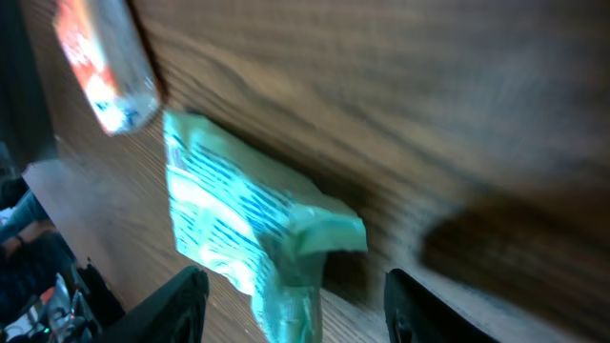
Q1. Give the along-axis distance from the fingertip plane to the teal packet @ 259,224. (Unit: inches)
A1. Approx. 0.2 inches.

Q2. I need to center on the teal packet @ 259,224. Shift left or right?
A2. Left.

